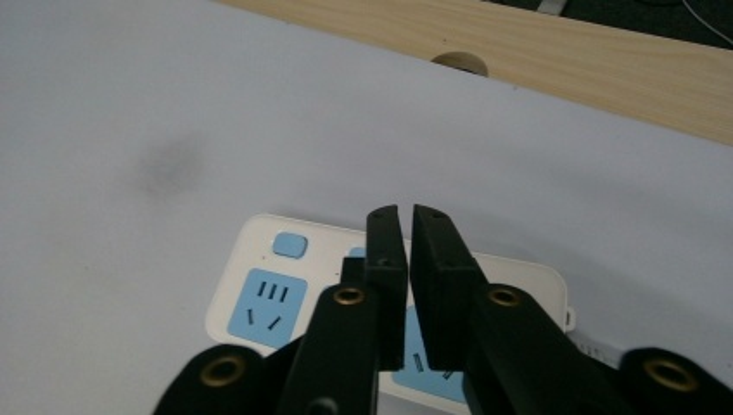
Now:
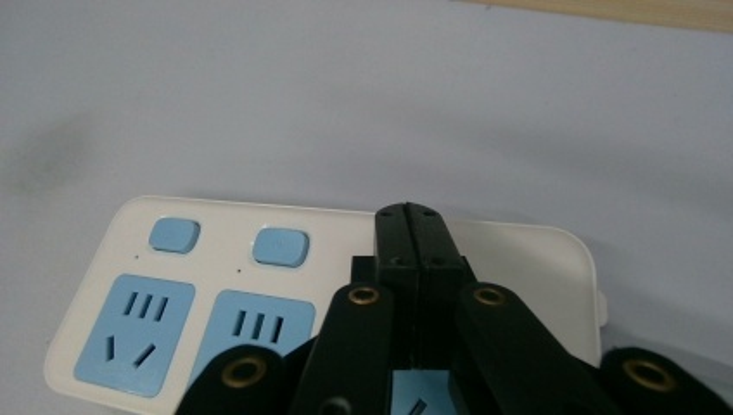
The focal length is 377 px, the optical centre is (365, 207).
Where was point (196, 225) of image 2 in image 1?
[305, 239]
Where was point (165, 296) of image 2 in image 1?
[285, 286]
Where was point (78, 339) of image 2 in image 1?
[227, 309]
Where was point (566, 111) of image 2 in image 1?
[564, 178]
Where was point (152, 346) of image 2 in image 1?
[279, 318]
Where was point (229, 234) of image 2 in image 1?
[329, 248]
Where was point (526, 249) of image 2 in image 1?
[525, 277]
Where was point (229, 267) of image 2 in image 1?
[330, 271]
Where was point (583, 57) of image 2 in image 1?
[581, 137]
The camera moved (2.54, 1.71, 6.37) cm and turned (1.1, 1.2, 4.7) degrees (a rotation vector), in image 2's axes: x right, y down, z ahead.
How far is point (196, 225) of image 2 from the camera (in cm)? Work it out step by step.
Match in image 1: (305, 239)
Lens distortion: small
Without the rotation = (305, 239) rotated by (-1.1, -1.2, -4.7) degrees = (300, 252)
Parallax in x = 300 - 196 = 104 px
Pixels from centre = 300 - 365 = -65 px
Depth = (focal length * move right - pixels from centre * move ahead) / parallax = (377 * 2.54 - (-65) * 6.37) / 104 = (957.58 - (-414.05)) / 104 = 1371.63 / 104 = 13.2 cm
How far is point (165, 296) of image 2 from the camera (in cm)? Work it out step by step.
Match in image 1: (285, 286)
Lens distortion: small
Without the rotation = (285, 286) rotated by (-1.1, -1.2, -4.7) degrees = (283, 301)
Parallax in x = 283 - 165 = 118 px
Pixels from centre = 283 - 365 = -82 px
Depth = (focal length * move right - pixels from centre * move ahead) / parallax = (377 * 2.54 - (-82) * 6.37) / 118 = (957.58 - (-522.34)) / 118 = 1479.92 / 118 = 12.5 cm
